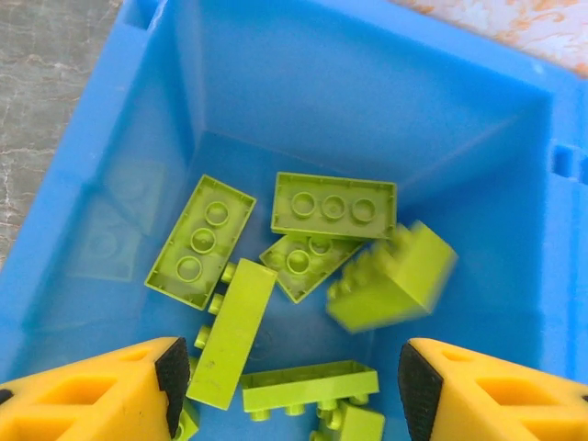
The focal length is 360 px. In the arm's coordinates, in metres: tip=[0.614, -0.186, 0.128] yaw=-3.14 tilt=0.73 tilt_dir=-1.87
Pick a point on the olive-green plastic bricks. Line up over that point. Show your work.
Olive-green plastic bricks: at (333, 206)
Spot straight below the gripper: (255, 336)
Offset right in the picture ≈ 0.042 m
Offset up in the picture ≈ 0.064 m
Picture right, in the arm's axes = (cos(yaw), sin(yaw)) = (cos(-3.14), sin(-3.14)) = (-1.000, -0.002)
Picture up, in the arm's axes = (-sin(yaw), cos(yaw)) = (0.002, -1.000)
Move = offset right × picture right + offset up × picture up = 0.042 × (-1.000, -0.002) + 0.064 × (0.002, -1.000) = (-0.042, -0.064) m
New position = tip + move = (0.614, -0.186) + (-0.042, -0.064) = (0.572, -0.250) m
Distance to move = √((-0.042)² + (-0.064)²) = 0.077 m
Lined up before the move (within 0.02 m)? 0.077 ≥ 0.02, so no
